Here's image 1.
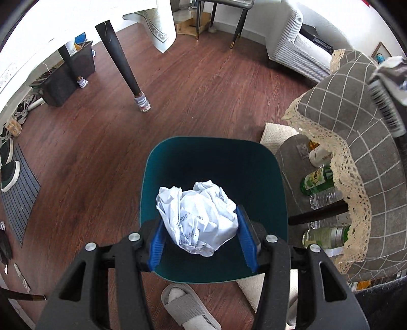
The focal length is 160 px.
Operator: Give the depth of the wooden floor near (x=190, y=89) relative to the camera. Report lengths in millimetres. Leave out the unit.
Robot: 693
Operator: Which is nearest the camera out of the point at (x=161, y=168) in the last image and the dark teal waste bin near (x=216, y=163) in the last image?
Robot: point at (x=161, y=168) in the last image
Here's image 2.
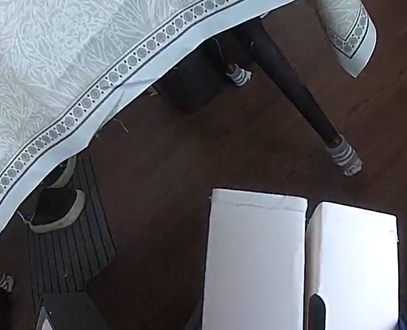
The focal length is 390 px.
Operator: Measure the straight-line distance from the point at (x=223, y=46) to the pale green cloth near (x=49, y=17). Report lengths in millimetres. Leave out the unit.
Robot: 793
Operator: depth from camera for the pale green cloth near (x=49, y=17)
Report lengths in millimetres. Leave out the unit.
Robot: 369
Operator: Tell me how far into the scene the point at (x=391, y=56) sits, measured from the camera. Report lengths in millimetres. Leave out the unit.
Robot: 936
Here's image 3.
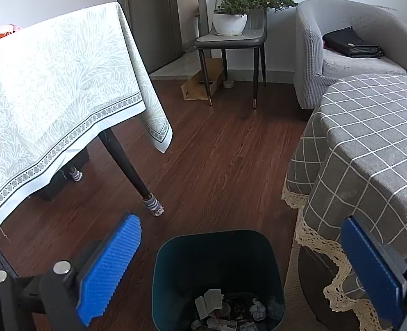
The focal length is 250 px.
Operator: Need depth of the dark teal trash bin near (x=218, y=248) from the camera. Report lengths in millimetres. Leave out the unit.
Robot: 518
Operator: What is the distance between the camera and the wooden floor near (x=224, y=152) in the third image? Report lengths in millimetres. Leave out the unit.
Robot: 1190
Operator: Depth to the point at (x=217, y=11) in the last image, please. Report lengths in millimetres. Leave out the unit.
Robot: 1337
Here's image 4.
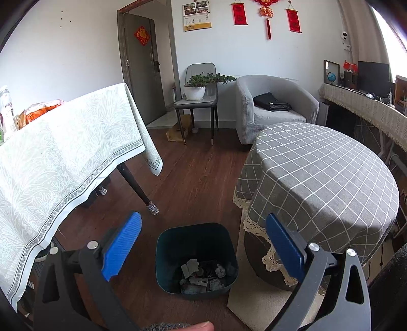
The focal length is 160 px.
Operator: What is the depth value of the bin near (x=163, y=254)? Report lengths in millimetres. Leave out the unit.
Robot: 442
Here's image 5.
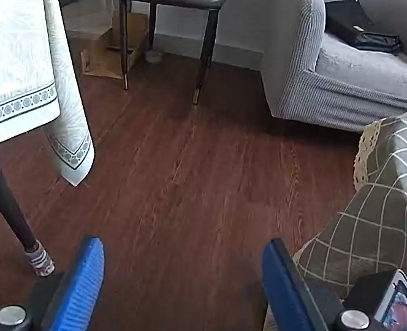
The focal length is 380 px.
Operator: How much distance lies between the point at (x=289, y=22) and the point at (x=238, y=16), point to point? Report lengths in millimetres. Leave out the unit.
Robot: 640
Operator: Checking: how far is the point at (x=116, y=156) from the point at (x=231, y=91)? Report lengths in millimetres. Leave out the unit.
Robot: 671
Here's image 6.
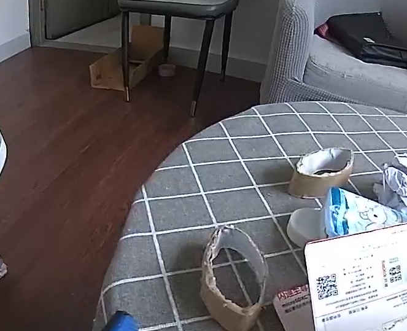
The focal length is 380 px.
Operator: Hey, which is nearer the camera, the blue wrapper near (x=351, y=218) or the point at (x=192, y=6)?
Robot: blue wrapper near (x=351, y=218)
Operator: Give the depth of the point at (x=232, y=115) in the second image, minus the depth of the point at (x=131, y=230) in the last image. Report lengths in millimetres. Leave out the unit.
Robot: 880
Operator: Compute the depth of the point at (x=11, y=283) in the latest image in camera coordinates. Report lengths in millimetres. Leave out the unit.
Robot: 787
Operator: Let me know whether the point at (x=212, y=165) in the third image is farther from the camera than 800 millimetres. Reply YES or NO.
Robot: YES.
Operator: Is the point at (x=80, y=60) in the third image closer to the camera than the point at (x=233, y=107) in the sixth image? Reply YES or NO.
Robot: YES.
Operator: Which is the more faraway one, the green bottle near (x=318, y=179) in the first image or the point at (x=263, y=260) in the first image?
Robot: green bottle near (x=318, y=179) in the first image
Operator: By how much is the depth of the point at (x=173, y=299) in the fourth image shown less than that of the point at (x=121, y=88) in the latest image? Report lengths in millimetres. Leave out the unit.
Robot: 1144
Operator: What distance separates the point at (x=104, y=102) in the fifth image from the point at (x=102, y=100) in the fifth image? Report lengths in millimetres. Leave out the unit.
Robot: 25
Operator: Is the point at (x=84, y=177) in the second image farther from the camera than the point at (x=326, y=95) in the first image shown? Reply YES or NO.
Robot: YES.
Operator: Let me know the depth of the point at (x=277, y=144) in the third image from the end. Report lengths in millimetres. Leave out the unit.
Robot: 370
